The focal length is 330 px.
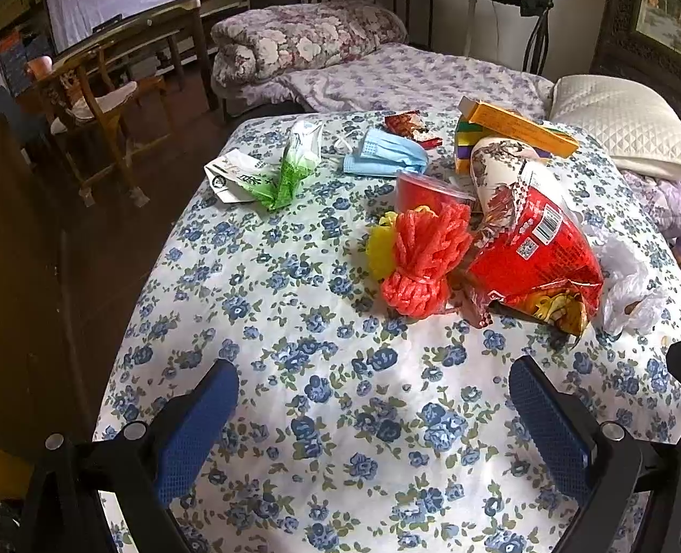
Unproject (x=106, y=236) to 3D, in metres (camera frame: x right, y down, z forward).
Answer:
(-0.972, -0.156, 1.114)

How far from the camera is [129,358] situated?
20.2 centimetres

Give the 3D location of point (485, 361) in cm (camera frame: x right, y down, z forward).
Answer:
(8.5, 5.1, 18.0)

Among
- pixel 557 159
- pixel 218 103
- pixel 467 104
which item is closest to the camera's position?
pixel 467 104

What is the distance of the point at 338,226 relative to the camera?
26.1 centimetres

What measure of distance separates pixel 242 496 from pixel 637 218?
0.411 meters

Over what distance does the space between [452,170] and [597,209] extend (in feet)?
0.509

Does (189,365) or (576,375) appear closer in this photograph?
(576,375)

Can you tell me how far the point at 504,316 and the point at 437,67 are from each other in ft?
4.045

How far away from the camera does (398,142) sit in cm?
28.0

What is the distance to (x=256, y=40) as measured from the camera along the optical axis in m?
0.941

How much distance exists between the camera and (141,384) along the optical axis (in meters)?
0.190

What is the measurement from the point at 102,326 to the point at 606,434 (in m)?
1.173

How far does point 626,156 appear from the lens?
1.334 feet

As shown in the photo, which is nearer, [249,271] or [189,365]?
[189,365]

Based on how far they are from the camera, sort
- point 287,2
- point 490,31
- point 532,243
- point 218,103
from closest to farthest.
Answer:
point 532,243, point 490,31, point 218,103, point 287,2

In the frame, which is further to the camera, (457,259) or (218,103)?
(218,103)

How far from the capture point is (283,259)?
0.246 metres

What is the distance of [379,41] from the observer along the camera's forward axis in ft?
3.938

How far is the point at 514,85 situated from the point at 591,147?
0.810m

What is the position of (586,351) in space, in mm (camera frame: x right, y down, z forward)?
(160, 51, 170)

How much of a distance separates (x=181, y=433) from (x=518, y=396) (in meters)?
0.103

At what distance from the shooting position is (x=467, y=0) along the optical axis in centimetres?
107.0
